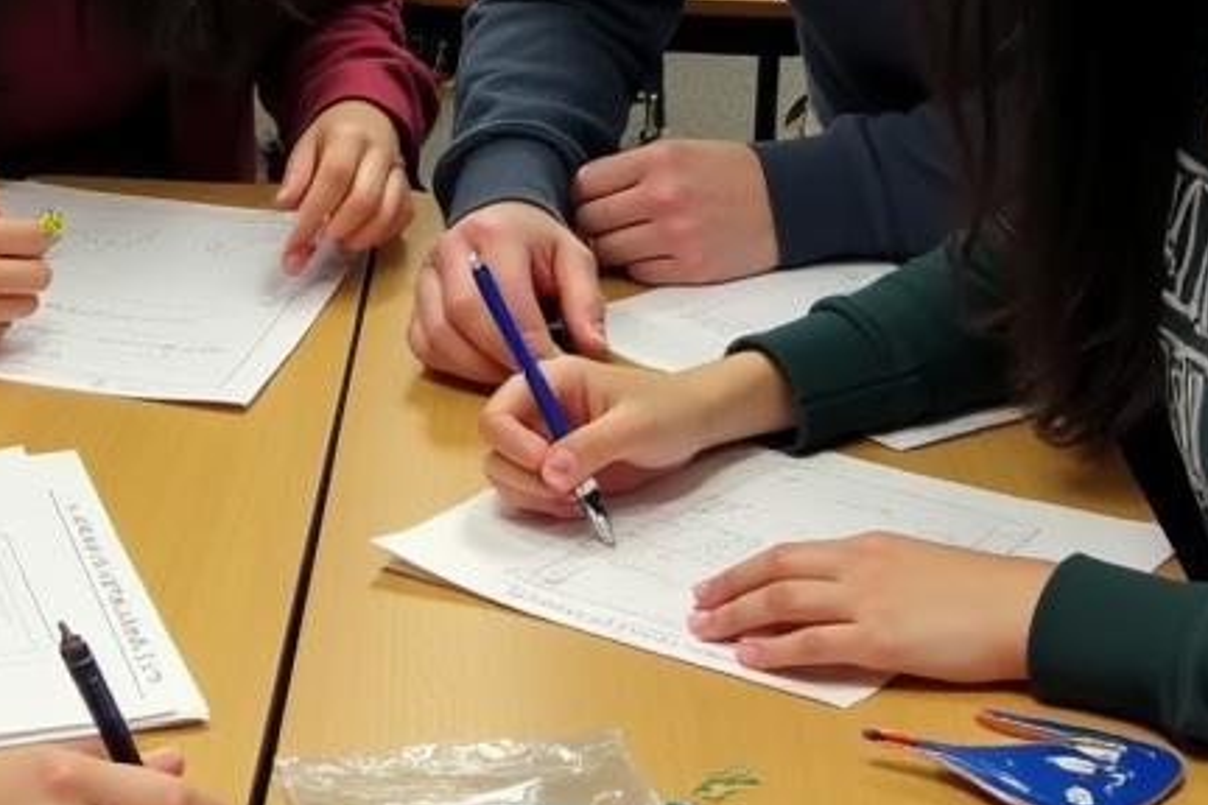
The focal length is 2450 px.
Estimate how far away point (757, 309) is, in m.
1.512
